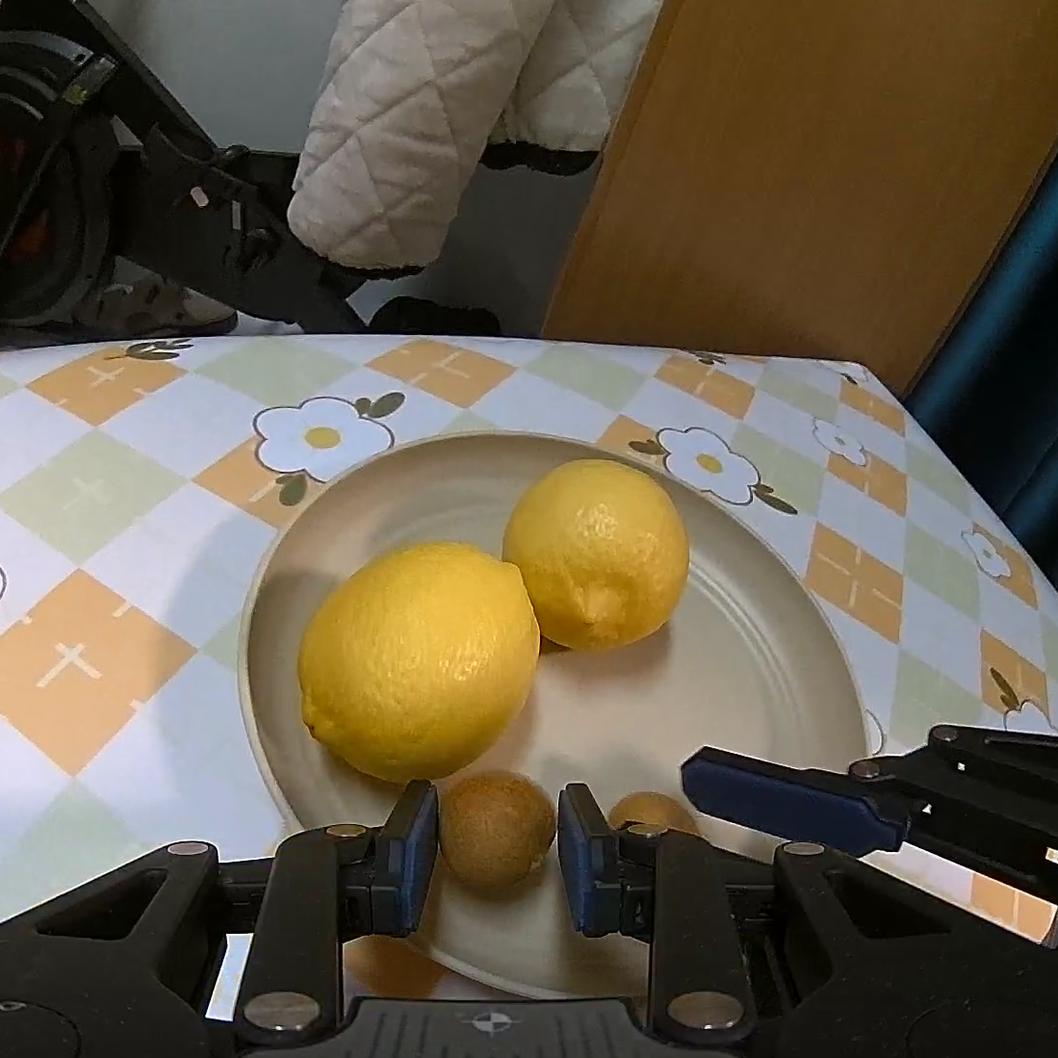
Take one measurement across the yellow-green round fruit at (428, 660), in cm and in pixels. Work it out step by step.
Real size: about 5.9 cm
Edge pixels: (297, 673), (538, 650)
Size in the image = sqrt((538 - 297)^2 + (673 - 650)^2) = 242 px
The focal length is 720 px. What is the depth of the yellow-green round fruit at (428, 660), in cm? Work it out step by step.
Distance = focal length * real size / size in the image = 720 * 5.9 / 242 = 17.6 cm
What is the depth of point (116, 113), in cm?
67.2
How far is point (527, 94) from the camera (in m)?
0.532
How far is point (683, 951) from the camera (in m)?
0.070
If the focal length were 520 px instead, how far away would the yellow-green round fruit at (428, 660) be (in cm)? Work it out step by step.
Distance = focal length * real size / size in the image = 520 * 5.9 / 242 = 12.7 cm
